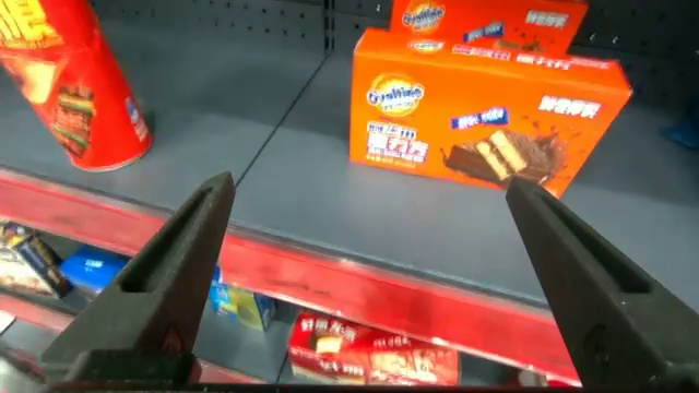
Q: Which sits in front relative to the camera, pixel (227,92) or the box at (487,109)? Tell me briefly.
A: The box at (487,109) is closest.
Q: Which of pixel (251,314) and pixel (452,295) is the camera farther from? Tell me briefly.
A: Pixel (251,314) is more distant.
Q: Pixel (593,295) to the box at (487,109), how far? Measure in millimeters. Tell me briefly.
A: Approximately 188mm.
Q: Estimate how far from the lens pixel (209,50) is. Measure in millimeters. Tell me briefly.
A: Around 443mm.
Q: How far off is pixel (251,314) from pixel (452,295)? Measure in millimeters. Tell me briefly.
A: Best guess: 446mm.
Q: how far away is pixel (304,60) from the camera in this shot
Measure in millimeters. Tell me briefly.
A: Roughly 438mm.
Q: What is the distance between the camera and pixel (292,366)? Measure in millimeters. Tell me briefly.
A: Looks like 585mm.
